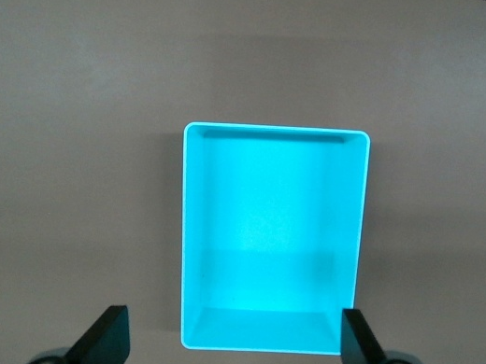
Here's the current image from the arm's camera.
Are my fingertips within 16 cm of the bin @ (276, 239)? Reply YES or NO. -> NO
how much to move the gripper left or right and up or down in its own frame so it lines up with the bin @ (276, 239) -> right by 3.6 cm, then down by 6.8 cm
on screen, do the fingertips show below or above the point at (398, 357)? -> above
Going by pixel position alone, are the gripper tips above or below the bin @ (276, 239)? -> below
